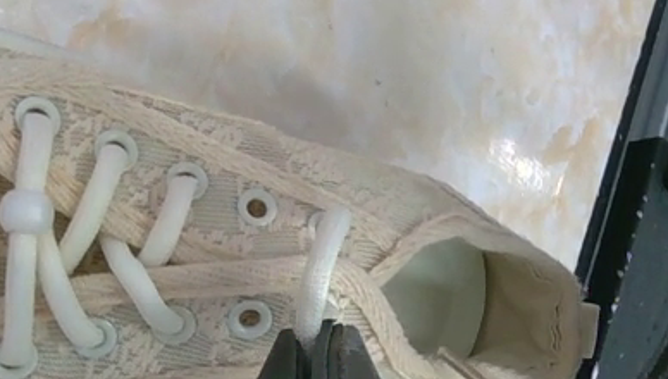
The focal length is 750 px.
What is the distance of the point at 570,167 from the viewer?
365 millimetres

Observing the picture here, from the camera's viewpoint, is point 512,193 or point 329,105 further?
point 512,193

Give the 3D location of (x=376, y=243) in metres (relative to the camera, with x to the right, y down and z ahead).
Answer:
(0.010, 0.013, 0.172)

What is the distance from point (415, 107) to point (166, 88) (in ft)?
0.35

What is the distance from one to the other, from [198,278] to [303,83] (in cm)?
11.5

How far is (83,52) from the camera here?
0.20 meters

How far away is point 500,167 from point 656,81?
0.532ft

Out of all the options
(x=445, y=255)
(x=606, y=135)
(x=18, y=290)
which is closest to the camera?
(x=18, y=290)

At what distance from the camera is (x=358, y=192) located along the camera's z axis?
6.97 inches

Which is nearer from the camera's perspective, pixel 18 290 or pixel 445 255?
pixel 18 290

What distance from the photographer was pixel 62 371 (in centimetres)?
14.2

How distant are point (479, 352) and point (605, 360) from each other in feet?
0.61

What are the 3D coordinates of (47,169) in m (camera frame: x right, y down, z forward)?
(-0.055, -0.004, 0.143)

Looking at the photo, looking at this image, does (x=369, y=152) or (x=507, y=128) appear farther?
(x=507, y=128)

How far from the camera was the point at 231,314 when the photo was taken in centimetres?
15.7

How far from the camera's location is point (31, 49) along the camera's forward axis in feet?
0.49

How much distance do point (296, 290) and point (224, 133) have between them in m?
0.04

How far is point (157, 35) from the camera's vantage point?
8.55 inches

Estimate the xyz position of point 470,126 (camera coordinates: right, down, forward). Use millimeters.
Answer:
(57, -26, 314)

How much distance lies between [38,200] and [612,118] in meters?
0.33

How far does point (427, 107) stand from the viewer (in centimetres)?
29.6

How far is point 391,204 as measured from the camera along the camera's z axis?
0.594 ft

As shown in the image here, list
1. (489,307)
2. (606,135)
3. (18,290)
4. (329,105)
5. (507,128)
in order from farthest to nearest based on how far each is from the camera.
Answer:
(606,135), (507,128), (329,105), (489,307), (18,290)
